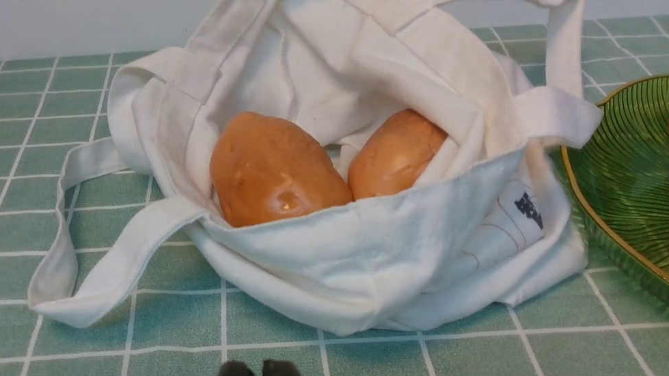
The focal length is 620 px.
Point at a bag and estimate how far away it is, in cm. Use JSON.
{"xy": [386, 260], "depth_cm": 26.9}
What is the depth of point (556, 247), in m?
0.314
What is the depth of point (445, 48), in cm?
31.6
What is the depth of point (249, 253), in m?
0.282
